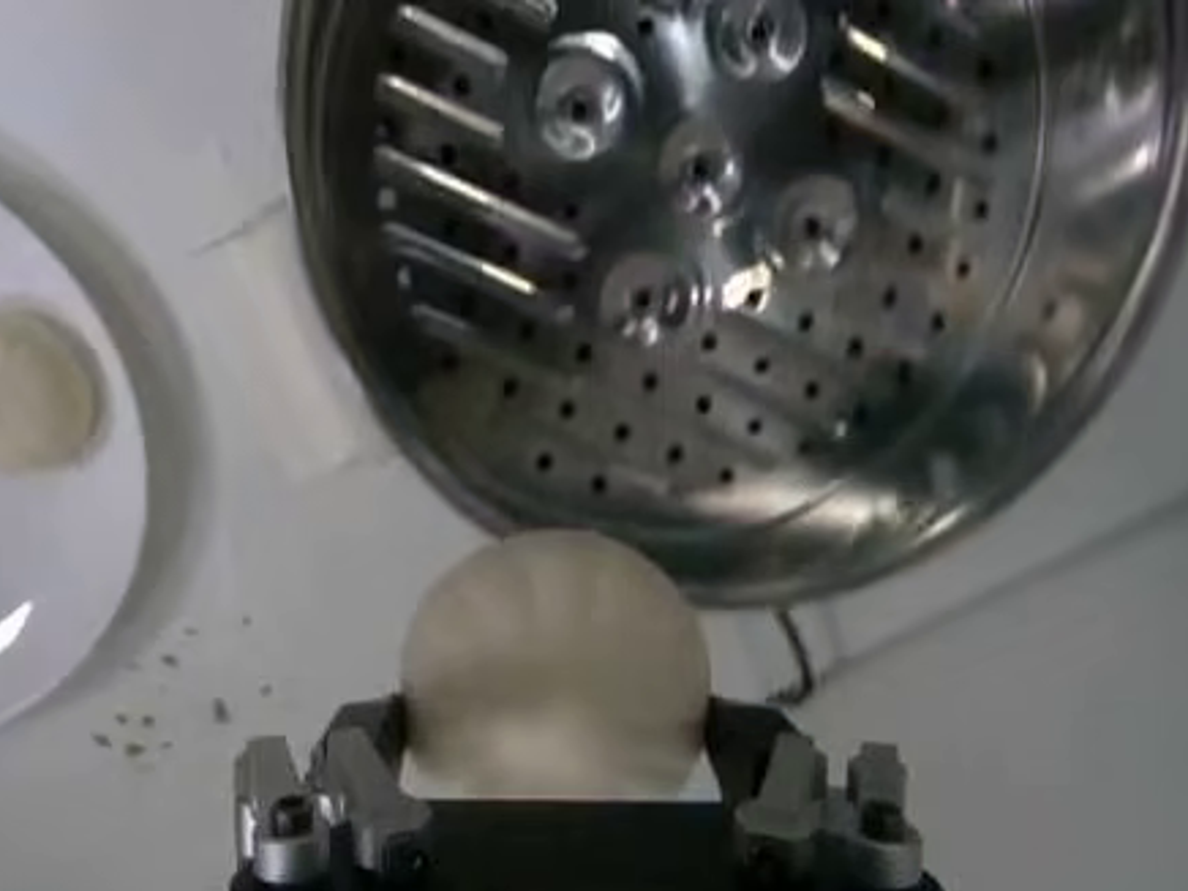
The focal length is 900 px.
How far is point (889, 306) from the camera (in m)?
0.350
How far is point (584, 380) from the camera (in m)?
0.350
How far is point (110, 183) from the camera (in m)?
0.444
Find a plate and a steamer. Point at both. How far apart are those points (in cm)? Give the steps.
Plate: at (42, 546), depth ≈ 48.2 cm
Steamer: at (747, 260), depth ≈ 34.5 cm
Gap in the image plane ≈ 36.6 cm
Depth gap = 48.2 - 34.5 = 13.7 cm
Total distance = sqrt(gap in the image plane^2 + depth gap^2) = sqrt(36.6^2 + 13.7^2) = 39.1 cm
